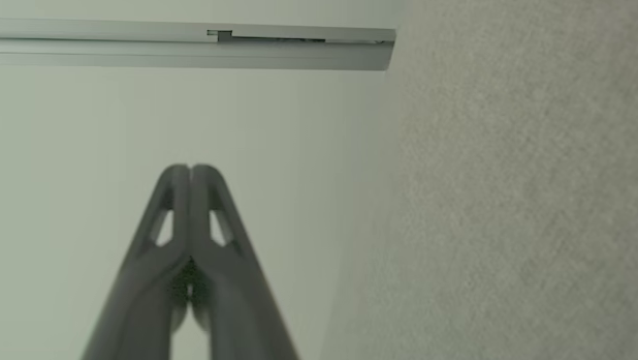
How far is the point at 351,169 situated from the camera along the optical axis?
862 millimetres

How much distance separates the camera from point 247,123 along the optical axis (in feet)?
2.547

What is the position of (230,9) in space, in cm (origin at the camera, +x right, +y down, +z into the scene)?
(-11.7, -23.1, 66.1)

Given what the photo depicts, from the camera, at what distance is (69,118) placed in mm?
707

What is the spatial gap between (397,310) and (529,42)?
8.06 inches

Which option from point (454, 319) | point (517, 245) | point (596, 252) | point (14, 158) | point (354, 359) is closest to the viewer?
point (596, 252)

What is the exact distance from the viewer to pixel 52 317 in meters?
0.951

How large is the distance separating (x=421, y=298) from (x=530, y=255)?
4.41 inches

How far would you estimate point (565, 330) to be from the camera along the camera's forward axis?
0.215 m

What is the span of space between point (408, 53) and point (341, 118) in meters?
0.430

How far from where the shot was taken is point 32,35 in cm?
62.3

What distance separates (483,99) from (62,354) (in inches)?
42.26

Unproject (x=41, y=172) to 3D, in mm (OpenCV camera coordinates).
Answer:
(-450, -12, 752)

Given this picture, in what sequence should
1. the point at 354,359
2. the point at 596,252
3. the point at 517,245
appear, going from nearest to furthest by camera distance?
the point at 596,252, the point at 517,245, the point at 354,359

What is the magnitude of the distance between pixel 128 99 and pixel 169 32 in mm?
124

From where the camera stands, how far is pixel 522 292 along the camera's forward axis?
239 mm

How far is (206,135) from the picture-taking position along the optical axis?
2.545 feet

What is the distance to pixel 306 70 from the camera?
2.439 ft

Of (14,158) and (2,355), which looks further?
(2,355)

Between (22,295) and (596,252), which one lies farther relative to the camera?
(22,295)

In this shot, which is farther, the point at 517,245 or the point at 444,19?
the point at 444,19

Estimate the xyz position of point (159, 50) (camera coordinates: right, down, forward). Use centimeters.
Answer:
(-22.3, -18.6, 67.8)

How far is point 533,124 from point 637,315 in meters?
0.082
